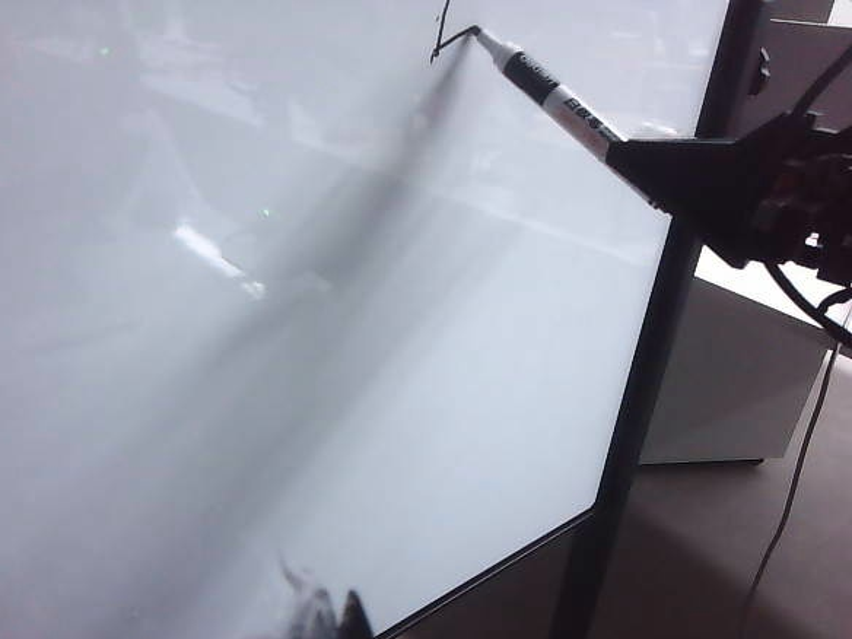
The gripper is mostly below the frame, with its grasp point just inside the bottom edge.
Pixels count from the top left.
Determine whether the pen at (x=560, y=99) is positioned to the right of the gripper in the frame. (Y/N) Answer: Y
From the hand camera, give the pen at (x=560, y=99)'s vertical offset from the gripper centerline. Answer: 3.0 cm up
Suppose you drive the end effector forward by 20 cm. Would you still come up short of the pen at (x=560, y=99)? (Y/N) Answer: Y
